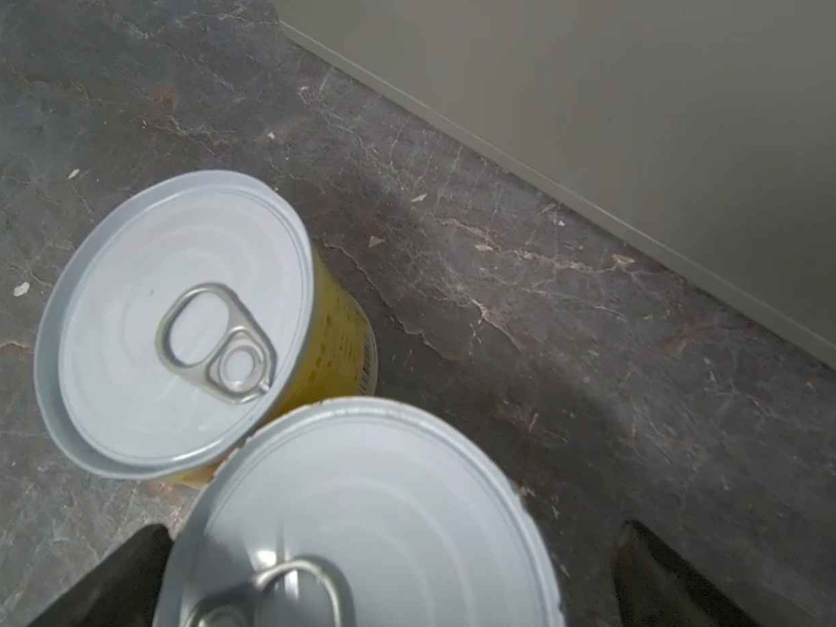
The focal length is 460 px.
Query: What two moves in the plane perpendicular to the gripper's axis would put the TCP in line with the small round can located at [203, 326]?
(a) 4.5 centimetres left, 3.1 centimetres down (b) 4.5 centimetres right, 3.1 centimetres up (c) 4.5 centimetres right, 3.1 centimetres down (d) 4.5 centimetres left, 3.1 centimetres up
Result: (d)
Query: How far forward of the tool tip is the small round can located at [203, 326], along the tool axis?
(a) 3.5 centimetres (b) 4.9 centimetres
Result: (a)
